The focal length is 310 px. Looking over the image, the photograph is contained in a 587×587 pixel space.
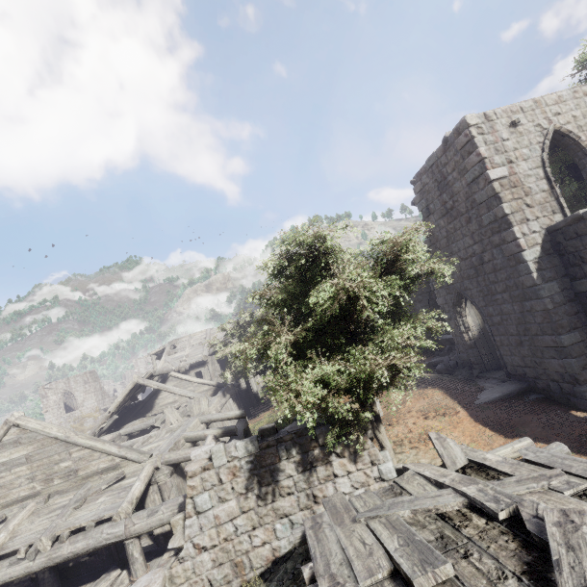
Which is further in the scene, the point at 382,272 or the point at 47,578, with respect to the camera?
the point at 47,578

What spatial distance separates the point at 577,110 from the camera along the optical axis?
36.0 feet

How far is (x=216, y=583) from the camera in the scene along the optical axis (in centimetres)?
715

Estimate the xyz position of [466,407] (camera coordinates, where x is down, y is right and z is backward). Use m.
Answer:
(4.19, 6.32, -11.17)

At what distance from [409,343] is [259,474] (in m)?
4.98

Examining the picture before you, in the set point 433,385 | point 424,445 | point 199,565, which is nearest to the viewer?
point 199,565

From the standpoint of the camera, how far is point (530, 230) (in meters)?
10.1

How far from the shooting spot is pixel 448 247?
44.6ft

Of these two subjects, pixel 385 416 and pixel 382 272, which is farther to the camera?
pixel 385 416

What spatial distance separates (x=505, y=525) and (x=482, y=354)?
39.2ft

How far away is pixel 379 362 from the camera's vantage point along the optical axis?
6.19m

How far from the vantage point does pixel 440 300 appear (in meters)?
15.5

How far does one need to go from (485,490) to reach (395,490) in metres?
1.80

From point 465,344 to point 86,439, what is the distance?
54.1ft

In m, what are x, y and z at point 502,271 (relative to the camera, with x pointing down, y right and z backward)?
(-0.77, 7.58, -11.09)

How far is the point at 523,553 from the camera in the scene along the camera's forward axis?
3.35 meters

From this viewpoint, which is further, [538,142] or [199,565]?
[538,142]

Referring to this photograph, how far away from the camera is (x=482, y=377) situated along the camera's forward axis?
45.5ft

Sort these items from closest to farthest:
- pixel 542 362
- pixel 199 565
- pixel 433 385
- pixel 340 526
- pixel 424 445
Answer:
pixel 340 526, pixel 199 565, pixel 424 445, pixel 542 362, pixel 433 385

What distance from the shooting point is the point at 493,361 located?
46.2 feet

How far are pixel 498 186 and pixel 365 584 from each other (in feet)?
37.4

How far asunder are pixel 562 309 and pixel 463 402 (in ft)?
15.1

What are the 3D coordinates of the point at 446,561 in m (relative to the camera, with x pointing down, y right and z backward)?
(2.95, 1.68, -3.35)
